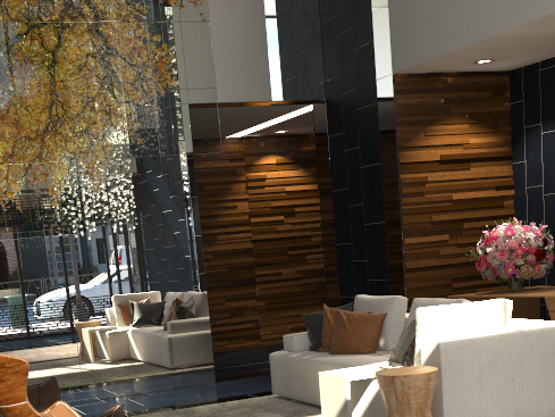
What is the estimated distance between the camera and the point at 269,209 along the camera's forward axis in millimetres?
13703

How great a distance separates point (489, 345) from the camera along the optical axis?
6.34 metres

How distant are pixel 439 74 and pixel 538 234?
1846 mm

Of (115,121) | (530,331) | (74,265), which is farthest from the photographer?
(74,265)

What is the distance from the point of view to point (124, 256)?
32.2 feet

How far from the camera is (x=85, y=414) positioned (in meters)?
8.76

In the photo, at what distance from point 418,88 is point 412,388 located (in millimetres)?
4398

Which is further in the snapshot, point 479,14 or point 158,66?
point 158,66

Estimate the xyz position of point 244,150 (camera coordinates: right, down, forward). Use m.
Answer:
(-0.44, -0.73, 13.60)

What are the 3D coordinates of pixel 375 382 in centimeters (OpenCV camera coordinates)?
(66, 114, 649)

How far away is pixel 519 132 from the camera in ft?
32.8

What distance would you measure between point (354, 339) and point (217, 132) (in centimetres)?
248

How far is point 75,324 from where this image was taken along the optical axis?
31.4 ft

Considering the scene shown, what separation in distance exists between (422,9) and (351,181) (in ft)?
6.48

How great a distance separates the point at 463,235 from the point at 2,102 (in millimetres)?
4450

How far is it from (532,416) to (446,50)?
3.54 meters

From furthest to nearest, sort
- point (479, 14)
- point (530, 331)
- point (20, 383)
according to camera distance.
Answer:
point (479, 14) > point (530, 331) > point (20, 383)

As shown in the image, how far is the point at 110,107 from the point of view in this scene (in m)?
8.94

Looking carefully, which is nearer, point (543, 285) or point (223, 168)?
point (543, 285)

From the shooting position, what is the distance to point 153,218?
9.99m

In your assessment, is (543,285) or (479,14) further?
(543,285)

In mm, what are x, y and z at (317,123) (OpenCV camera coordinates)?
(423, -873, 11060)

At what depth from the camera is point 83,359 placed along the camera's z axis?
9.58 metres
